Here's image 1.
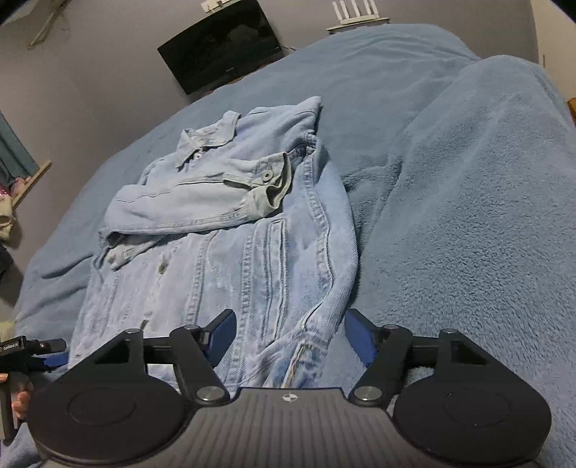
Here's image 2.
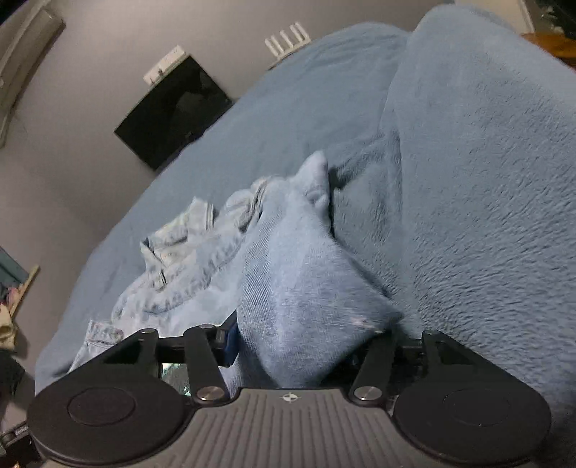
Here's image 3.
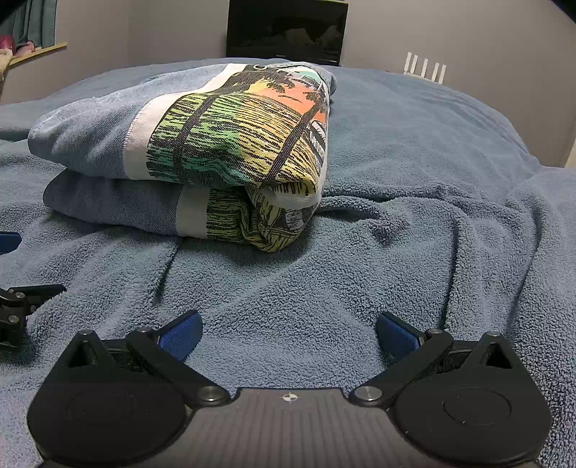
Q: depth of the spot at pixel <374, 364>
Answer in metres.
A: 0.138 m
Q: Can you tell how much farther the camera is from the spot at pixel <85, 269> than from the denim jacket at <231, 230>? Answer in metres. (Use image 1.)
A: 0.172 m
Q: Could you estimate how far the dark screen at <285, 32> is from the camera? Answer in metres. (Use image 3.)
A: 1.315 m
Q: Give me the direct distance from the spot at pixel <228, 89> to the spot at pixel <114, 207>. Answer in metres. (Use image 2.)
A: 1.353 m
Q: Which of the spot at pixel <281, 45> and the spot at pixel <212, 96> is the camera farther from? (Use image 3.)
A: the spot at pixel <281, 45>
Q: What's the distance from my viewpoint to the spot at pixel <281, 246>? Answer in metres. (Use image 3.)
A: 0.183 m
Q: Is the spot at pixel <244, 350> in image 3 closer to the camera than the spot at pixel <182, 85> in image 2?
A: yep
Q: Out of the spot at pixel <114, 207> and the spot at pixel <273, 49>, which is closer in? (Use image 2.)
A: the spot at pixel <273, 49>
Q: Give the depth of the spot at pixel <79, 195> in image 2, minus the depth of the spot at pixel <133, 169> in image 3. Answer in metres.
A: 1.695 m
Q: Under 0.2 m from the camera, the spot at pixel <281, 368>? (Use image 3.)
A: yep
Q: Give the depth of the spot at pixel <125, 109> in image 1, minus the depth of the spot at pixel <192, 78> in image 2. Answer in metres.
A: 0.344 m
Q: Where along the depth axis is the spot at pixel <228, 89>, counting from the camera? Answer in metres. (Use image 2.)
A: 1.656 m
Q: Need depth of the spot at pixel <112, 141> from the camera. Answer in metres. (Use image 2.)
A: 1.677 m
